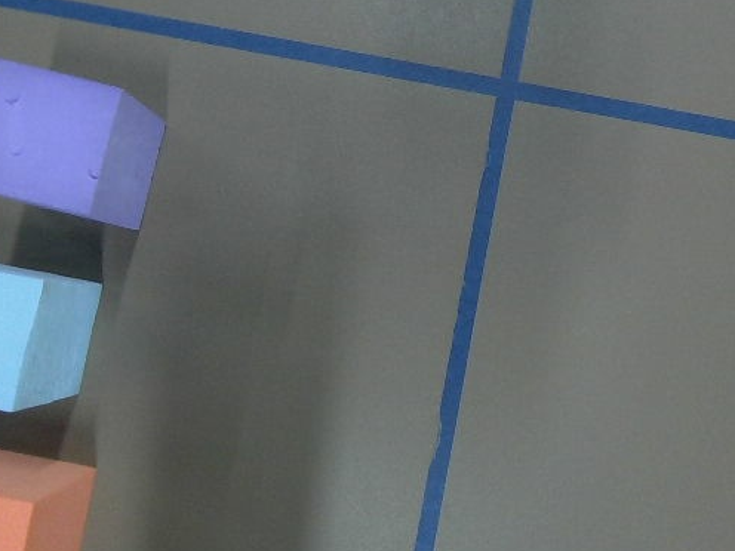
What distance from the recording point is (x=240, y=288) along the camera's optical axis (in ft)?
1.232

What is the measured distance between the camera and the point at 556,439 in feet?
1.199

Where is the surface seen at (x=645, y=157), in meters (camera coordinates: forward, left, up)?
(0.370, -0.154, 0.065)

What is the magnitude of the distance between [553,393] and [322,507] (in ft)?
0.455

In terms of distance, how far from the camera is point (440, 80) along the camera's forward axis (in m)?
0.377

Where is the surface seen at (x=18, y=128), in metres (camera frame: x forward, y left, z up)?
(0.321, 0.159, 0.067)

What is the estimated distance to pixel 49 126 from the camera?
321 millimetres

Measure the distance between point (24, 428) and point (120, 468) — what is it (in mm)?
56

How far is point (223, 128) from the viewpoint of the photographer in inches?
14.96

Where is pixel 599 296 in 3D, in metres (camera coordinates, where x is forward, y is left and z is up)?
(0.368, -0.127, -0.012)

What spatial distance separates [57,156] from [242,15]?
5.15 inches

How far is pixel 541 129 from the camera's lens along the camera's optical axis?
0.373 metres

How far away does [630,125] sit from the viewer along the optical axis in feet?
1.219

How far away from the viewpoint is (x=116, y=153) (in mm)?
331

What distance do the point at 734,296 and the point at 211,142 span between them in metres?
0.299

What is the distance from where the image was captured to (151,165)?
1.232ft

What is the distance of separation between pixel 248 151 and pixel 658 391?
26.0 cm

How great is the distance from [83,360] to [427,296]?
186mm
